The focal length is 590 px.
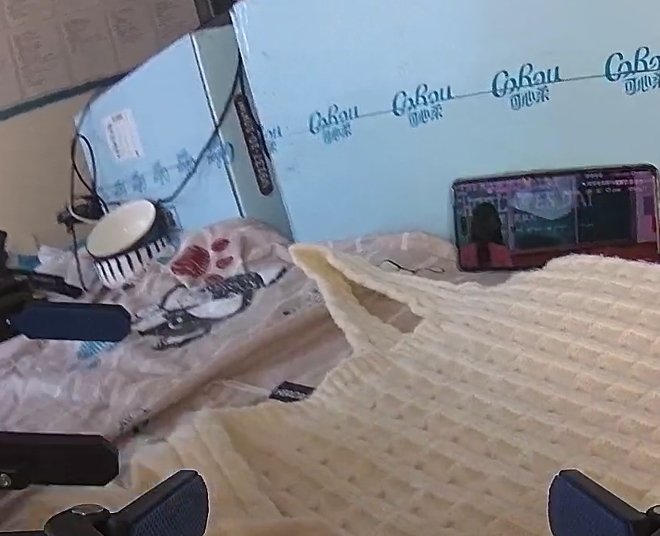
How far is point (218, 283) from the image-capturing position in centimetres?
56.2

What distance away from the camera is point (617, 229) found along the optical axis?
37.4cm

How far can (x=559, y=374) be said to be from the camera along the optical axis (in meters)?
0.237

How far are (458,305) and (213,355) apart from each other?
0.183 metres

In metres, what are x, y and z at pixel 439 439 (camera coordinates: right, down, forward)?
(0.043, 0.067, 0.223)

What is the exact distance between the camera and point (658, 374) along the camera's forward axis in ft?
0.703

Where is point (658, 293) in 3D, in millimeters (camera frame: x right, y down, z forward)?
(161, 9, 260)

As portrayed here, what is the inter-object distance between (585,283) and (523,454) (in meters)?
0.124

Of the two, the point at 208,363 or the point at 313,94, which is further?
the point at 313,94

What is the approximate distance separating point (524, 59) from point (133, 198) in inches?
24.98

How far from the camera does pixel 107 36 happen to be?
7.418ft

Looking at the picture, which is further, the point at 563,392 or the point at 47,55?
the point at 47,55

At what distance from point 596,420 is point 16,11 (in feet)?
8.210

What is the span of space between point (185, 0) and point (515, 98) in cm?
252.2

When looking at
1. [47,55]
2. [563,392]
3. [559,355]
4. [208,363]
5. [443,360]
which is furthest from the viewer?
[47,55]

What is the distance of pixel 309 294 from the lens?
46.9 centimetres

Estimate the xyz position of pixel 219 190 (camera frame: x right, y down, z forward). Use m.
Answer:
(-0.122, -0.087, 0.645)

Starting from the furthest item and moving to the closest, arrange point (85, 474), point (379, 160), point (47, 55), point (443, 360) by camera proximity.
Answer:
point (47, 55) > point (379, 160) > point (443, 360) > point (85, 474)

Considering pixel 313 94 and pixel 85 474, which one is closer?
pixel 85 474

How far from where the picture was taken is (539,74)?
1.271 feet

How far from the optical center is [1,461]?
16.4 centimetres

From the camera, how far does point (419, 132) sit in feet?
1.502

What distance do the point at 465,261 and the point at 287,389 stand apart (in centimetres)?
19.3
